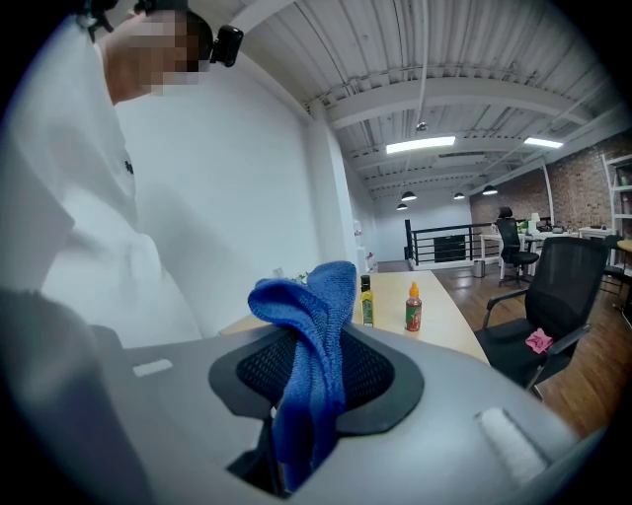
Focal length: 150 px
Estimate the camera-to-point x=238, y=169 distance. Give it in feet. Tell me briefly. 2.6 feet or so.
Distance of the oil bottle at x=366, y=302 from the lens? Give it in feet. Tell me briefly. 1.7 feet.
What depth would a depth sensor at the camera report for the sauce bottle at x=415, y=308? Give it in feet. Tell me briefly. It's 1.4 feet away.
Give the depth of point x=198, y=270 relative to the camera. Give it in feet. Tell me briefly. The depth is 1.9 feet.
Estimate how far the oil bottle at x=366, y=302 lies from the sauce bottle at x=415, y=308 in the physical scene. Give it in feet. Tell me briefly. That's roughly 0.5 feet.
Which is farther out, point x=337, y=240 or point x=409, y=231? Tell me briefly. Point x=409, y=231 is farther.
